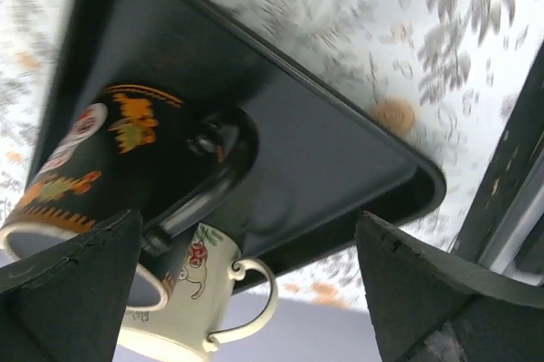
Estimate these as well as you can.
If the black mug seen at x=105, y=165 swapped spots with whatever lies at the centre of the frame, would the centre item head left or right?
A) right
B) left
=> B) left
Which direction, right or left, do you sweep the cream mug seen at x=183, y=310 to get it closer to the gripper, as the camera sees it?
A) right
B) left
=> A) right
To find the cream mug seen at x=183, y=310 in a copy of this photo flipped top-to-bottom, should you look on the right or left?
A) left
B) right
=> A) left
